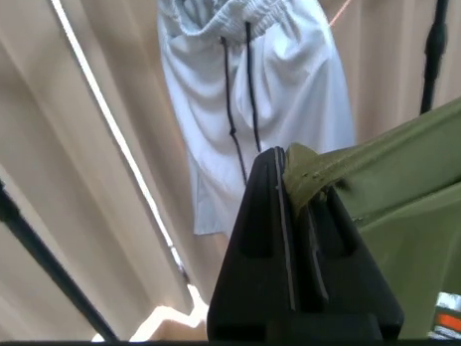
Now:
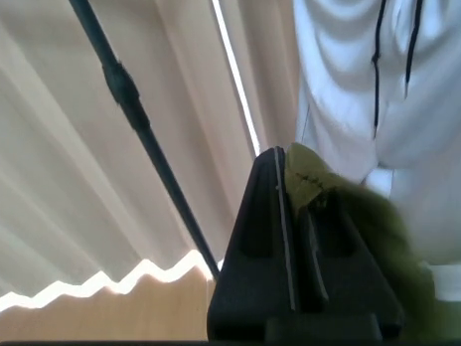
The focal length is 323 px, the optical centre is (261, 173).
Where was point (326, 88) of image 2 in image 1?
[205, 152]
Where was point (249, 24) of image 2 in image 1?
[127, 97]
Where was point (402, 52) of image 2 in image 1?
[250, 128]
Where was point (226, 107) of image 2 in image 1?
[114, 176]
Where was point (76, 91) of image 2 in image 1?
out of view
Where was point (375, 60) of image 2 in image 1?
[232, 134]
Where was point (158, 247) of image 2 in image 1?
[56, 332]
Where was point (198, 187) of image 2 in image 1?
[94, 259]
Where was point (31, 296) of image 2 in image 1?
out of view
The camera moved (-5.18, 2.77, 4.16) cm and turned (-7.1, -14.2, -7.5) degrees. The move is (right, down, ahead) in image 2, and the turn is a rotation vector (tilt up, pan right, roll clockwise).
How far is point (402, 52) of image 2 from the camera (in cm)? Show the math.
Same point in image 1: (250, 128)
Lens distortion: small
Without the rotation = (250, 128) rotated by (7.1, 14.2, 7.5) degrees = (341, 89)
Disparity in x = 341 − 402 = -61 px
Pixels from centre = 341 − 261 = 80 px
Depth = (focal length × move right − pixels from centre × move ahead) ÷ disparity = (323 × (-5.18) − 80 × 4.16) ÷ (-61) = (-1673.14 − 332.8) ÷ (-61) = -2005.94 ÷ (-61) = 32.9 cm
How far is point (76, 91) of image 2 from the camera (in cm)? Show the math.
Same point in image 1: out of view, so can't triangulate
Estimated depth ≈ 60.0 cm
